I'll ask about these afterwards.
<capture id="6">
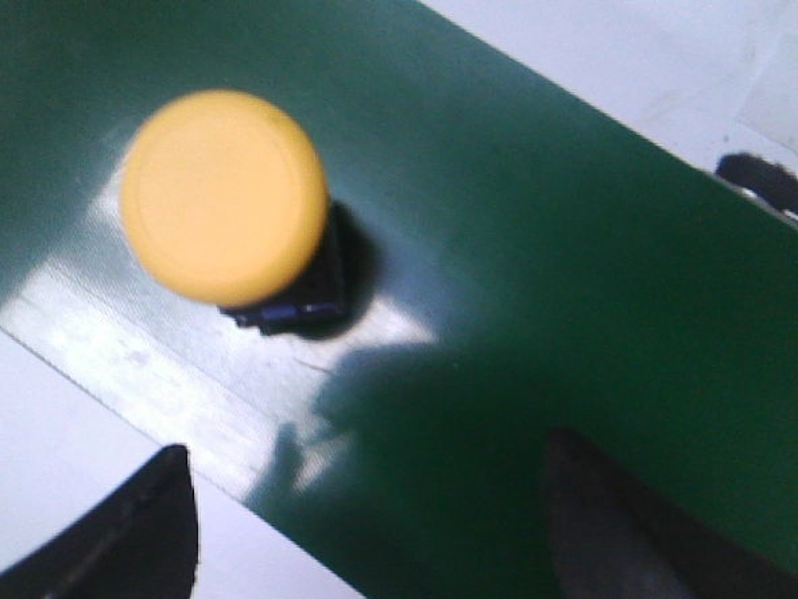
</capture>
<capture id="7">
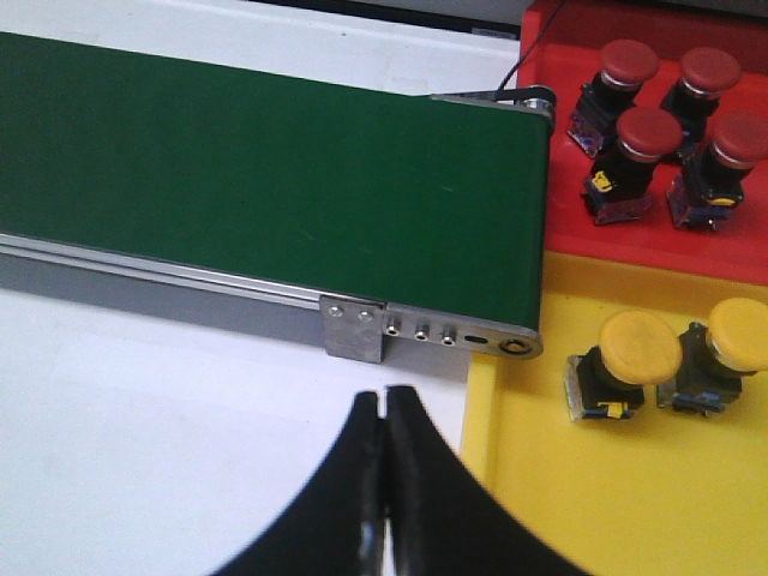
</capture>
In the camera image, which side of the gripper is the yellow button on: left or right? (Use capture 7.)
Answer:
right
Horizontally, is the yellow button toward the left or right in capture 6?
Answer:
left
